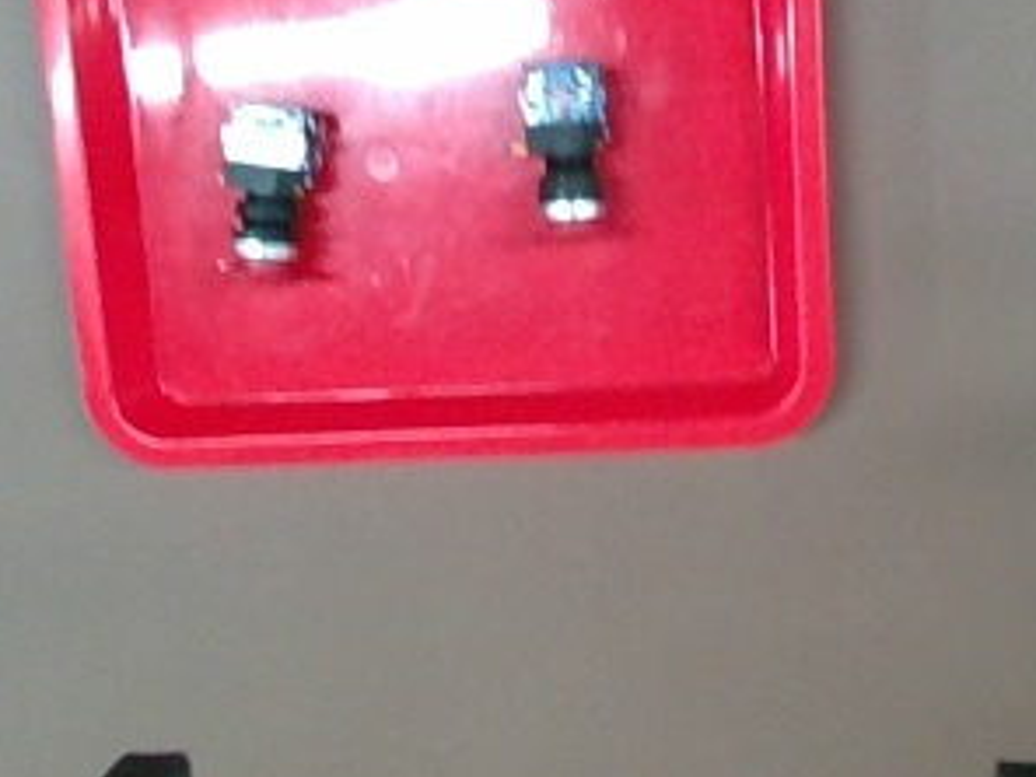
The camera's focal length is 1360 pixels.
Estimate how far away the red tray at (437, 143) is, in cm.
58.9
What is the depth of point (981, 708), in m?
0.638
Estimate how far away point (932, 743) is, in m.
0.641
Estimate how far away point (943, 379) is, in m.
0.614
